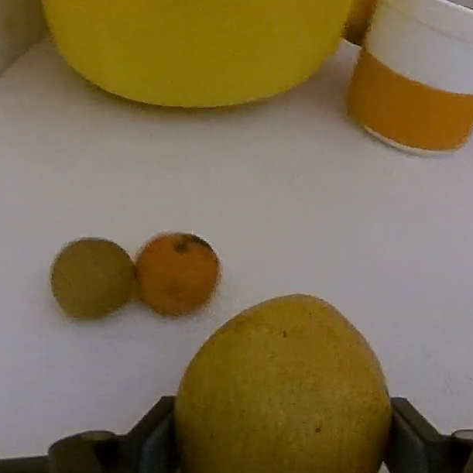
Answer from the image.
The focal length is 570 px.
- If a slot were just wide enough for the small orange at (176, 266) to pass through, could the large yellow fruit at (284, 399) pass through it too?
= no
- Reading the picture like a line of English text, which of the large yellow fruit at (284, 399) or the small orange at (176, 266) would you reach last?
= the large yellow fruit
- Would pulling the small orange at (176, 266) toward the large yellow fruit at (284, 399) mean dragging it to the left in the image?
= no
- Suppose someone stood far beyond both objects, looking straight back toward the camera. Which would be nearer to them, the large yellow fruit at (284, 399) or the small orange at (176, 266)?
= the small orange
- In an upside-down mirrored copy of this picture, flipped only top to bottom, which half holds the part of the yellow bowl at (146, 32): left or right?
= left
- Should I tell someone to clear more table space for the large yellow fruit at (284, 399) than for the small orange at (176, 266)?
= yes
